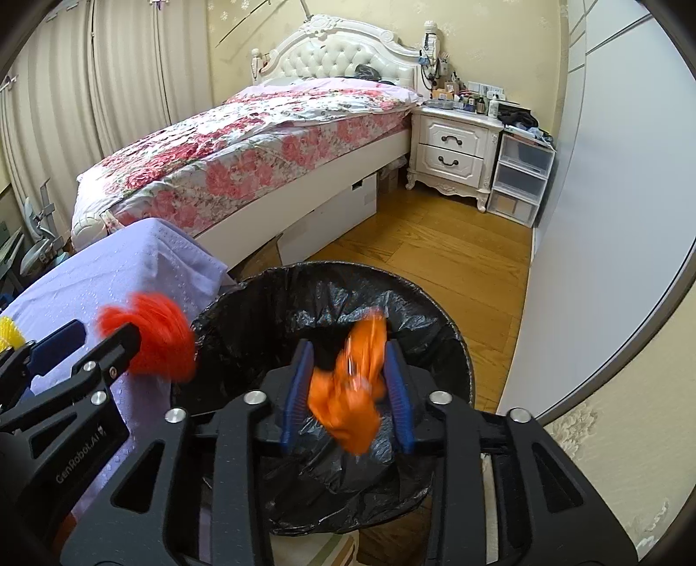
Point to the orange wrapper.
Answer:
[353,392]

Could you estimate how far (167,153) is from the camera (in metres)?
0.56

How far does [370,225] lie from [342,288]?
110.3 cm

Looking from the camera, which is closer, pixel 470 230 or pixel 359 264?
pixel 359 264

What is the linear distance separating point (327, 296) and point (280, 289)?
0.06 m

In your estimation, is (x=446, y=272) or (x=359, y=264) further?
(x=446, y=272)

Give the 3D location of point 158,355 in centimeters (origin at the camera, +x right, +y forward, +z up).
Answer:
(-11.5, 12.7, -4.5)

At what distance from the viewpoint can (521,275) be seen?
3.478 feet

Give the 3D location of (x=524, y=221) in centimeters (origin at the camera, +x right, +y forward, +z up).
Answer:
(106.4, 135.2, 36.1)

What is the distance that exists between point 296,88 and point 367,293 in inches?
74.51

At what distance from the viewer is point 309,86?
146.5 centimetres

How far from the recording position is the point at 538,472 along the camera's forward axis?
0.137 feet

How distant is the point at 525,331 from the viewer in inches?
29.82

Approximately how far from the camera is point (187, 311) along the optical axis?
0.867ft

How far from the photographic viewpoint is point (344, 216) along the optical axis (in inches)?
49.22

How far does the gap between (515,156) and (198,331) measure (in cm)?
162.3

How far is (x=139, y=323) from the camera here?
118 millimetres
